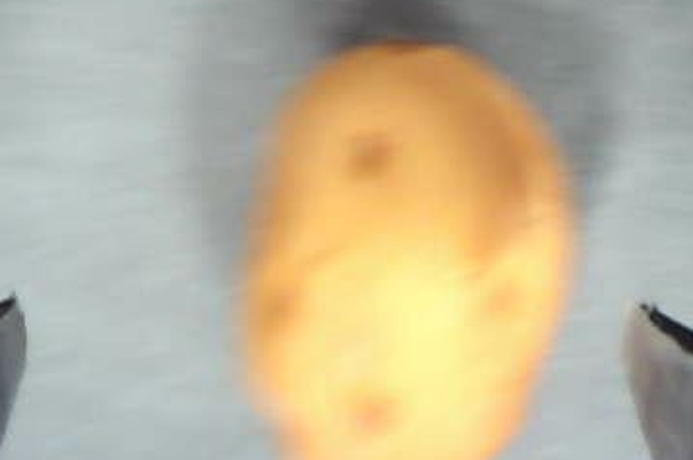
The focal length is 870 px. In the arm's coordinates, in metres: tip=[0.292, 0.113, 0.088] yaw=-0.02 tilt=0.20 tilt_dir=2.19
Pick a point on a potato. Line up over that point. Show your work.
Potato: pixel (409, 265)
Where the gripper would land: (357, 265)
Offset right in the picture ≈ 0.010 m
Offset up in the picture ≈ 0.000 m
Picture right, in the arm's axes = (cos(yaw), sin(yaw)) = (cos(-0.02), sin(-0.02)) = (1.000, -0.020)
Picture up, in the arm's axes = (-sin(yaw), cos(yaw)) = (0.020, 1.000)
Move = offset right * picture right + offset up * picture up = 0.010 * (1.000, -0.020) + 0.000 * (0.020, 1.000) = (0.010, 0.000) m
New position = tip + move = (0.292, 0.113) + (0.010, 0.000) = (0.302, 0.113) m
Distance to move = sqrt(0.010^2 + 0.000^2) = 0.010 m
Already lined up (within 0.02 m)? 0.010 < 0.02, so yes
